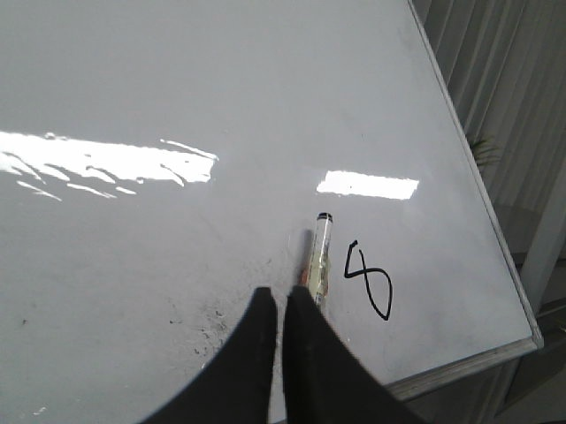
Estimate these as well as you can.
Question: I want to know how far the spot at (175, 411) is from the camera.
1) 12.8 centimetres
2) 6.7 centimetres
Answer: 2

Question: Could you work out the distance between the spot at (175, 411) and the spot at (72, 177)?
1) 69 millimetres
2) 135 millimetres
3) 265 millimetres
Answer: 3

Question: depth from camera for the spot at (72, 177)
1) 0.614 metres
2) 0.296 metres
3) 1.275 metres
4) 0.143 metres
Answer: 2

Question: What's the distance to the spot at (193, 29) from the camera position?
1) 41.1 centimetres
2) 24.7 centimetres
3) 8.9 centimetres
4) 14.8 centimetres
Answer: 1

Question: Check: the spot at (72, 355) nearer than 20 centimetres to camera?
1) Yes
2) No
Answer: 2

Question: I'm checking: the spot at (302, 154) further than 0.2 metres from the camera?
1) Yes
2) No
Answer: 1

